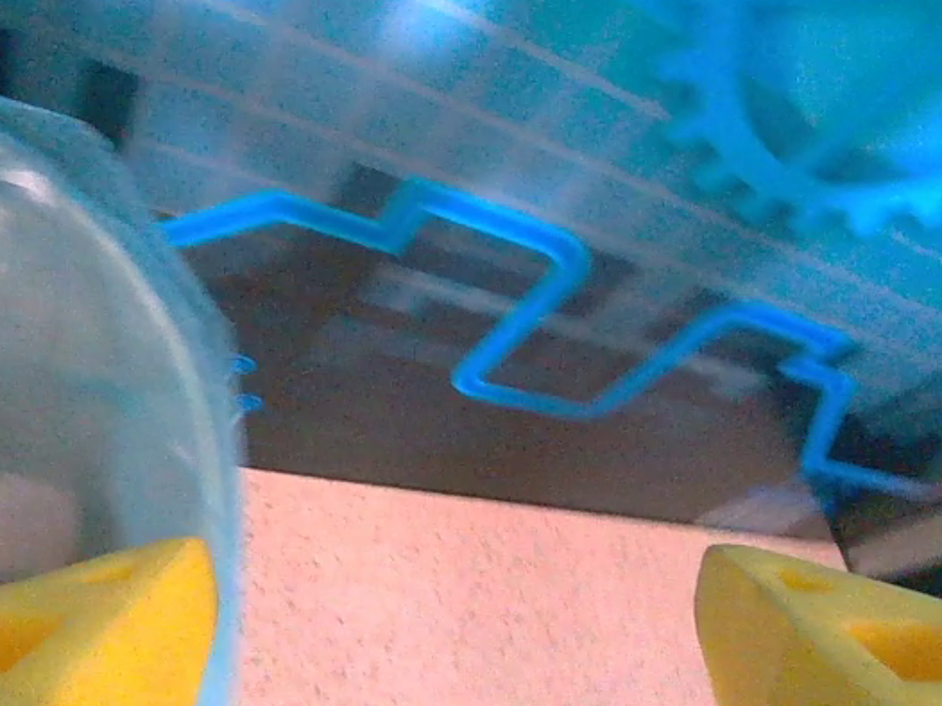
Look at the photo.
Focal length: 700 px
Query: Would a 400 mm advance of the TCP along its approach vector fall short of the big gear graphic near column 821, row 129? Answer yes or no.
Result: No
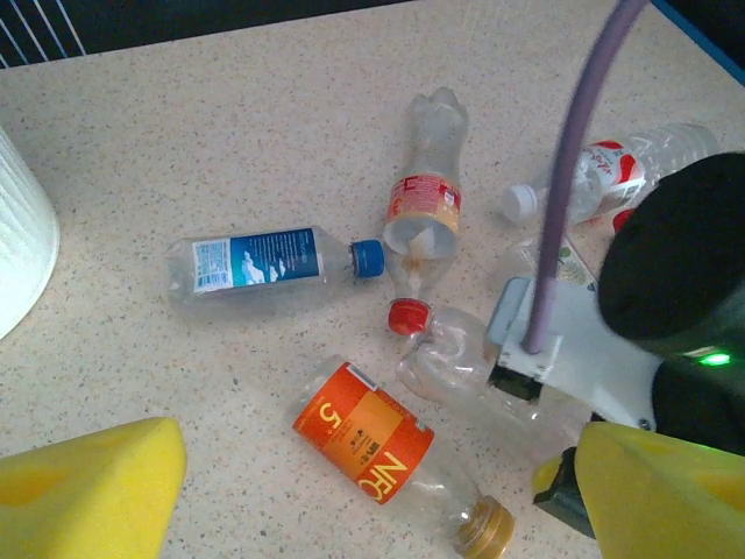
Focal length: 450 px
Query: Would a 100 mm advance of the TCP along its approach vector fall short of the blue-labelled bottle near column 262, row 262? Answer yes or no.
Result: Yes
